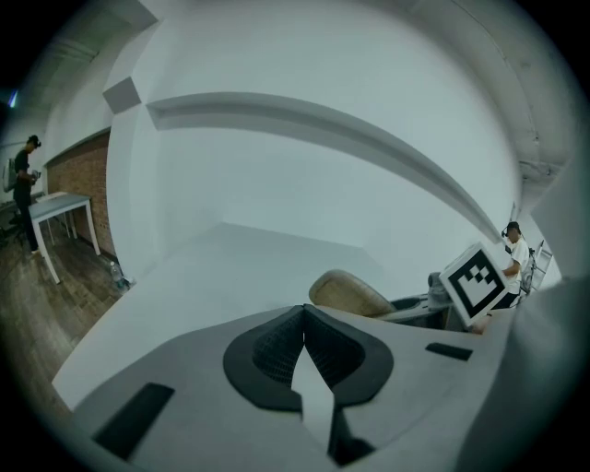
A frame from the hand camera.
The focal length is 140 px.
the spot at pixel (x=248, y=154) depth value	71cm
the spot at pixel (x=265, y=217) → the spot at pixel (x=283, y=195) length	18cm
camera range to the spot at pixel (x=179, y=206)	78cm
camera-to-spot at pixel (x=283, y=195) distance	82cm
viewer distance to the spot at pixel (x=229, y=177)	75cm
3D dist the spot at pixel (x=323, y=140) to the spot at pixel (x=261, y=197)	49cm
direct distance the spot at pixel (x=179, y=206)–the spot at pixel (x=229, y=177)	44cm
